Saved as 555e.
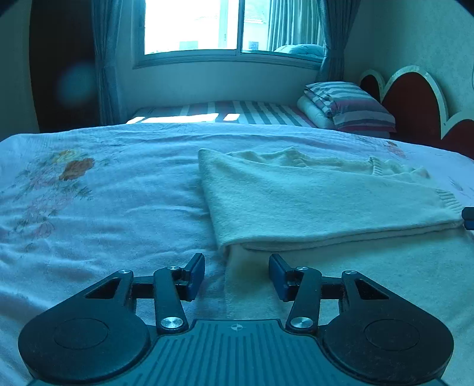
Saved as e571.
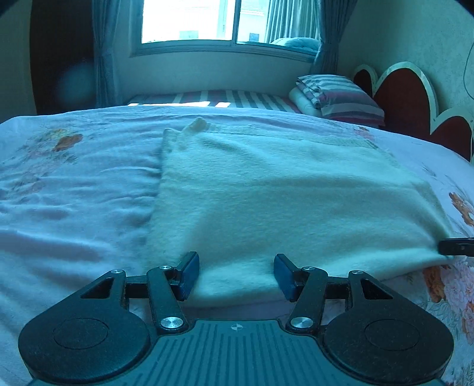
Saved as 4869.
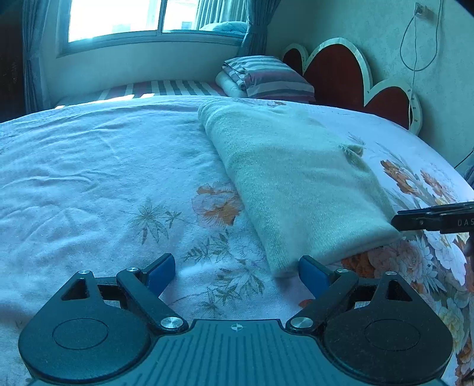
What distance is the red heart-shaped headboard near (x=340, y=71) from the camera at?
The camera is 1200mm from the red heart-shaped headboard near (x=340, y=71).
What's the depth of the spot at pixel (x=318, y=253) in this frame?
About 160mm from the camera.
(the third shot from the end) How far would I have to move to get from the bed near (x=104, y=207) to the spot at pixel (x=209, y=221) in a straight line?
116mm
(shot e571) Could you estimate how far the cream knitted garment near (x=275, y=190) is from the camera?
214mm from the camera.
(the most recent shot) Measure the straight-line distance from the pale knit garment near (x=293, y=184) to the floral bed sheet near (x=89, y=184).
Close to 212mm.
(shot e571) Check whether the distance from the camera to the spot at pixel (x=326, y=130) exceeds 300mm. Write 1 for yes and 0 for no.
1
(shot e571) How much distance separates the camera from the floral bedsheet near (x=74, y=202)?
About 195mm from the camera.
